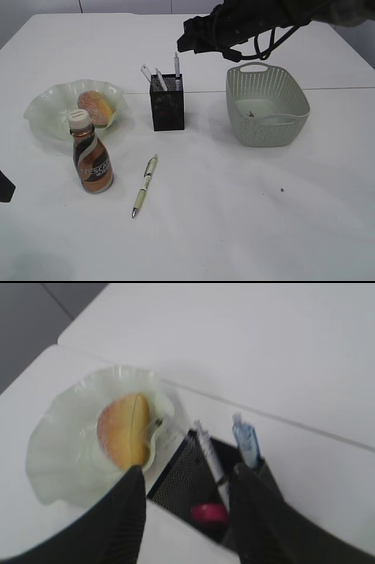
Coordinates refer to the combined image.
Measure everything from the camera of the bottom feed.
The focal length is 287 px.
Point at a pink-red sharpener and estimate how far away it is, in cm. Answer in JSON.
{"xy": [210, 512], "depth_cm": 26.8}
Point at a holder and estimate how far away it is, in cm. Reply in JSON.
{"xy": [193, 482], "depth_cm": 27.6}
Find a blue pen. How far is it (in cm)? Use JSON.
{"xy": [245, 440], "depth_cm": 19.0}
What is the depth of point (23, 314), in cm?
96.5
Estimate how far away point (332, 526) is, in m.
0.264
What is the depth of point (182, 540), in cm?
30.9
